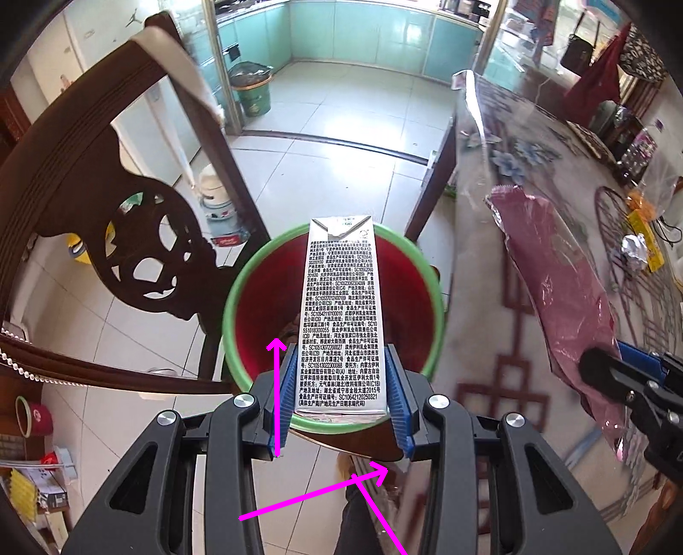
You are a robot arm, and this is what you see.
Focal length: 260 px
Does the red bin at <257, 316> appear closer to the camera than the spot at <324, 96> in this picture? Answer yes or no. Yes.
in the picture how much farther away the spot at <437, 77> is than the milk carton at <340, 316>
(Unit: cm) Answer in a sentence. My estimate is 158.5 cm.
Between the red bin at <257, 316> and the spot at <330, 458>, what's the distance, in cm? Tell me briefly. 70.9 cm
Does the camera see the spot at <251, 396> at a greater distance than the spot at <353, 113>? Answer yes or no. No.
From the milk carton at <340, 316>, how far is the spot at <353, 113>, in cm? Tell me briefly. Somewhere around 177.0 cm.
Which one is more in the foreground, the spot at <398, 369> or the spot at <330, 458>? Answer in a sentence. The spot at <398, 369> is the nearer one.
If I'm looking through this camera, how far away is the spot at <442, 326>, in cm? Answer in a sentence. It's roughly 25.9 cm from the lens.
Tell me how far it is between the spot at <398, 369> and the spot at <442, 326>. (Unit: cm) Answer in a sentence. They're about 18.2 cm apart.
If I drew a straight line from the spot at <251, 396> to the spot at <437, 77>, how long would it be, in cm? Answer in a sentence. They're about 268.8 cm apart.
